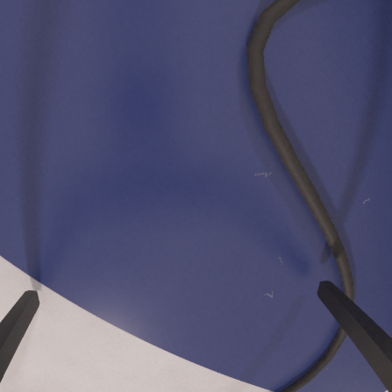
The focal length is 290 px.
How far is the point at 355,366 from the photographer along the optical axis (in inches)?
5.65

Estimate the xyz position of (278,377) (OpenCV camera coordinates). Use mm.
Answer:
(46, 94, 129)

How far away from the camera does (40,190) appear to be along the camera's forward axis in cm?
8.1

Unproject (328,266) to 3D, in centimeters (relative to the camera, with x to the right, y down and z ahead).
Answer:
(5.6, 2.9, 11.1)

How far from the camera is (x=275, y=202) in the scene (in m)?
0.10

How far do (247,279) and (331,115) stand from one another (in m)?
0.07

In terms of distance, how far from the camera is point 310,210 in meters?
0.10

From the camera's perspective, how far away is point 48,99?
0.07 metres

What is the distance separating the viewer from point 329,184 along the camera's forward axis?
3.91 inches

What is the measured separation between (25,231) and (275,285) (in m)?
0.09

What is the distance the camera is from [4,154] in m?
0.08

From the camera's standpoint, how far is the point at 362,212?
10.6 cm

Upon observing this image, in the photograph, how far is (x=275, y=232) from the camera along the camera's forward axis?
0.10 metres

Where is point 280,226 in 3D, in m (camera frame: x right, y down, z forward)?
(0.030, 0.011, 0.100)
